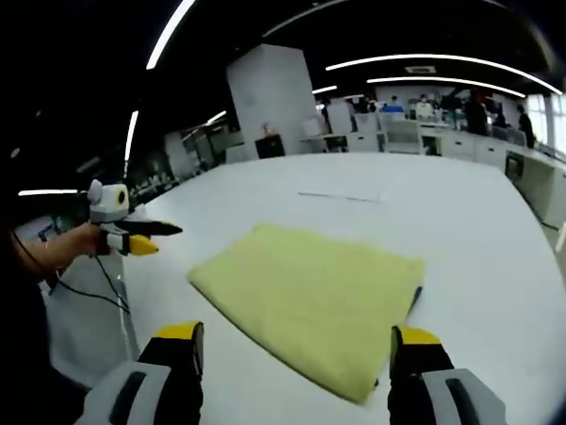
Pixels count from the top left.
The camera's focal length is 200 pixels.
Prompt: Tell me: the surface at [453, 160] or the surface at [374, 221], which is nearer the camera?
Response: surface at [374, 221]

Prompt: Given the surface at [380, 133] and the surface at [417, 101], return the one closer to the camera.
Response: surface at [380, 133]

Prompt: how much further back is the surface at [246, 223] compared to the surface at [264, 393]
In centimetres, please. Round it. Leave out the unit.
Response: 39

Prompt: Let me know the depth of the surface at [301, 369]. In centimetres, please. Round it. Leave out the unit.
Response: 16

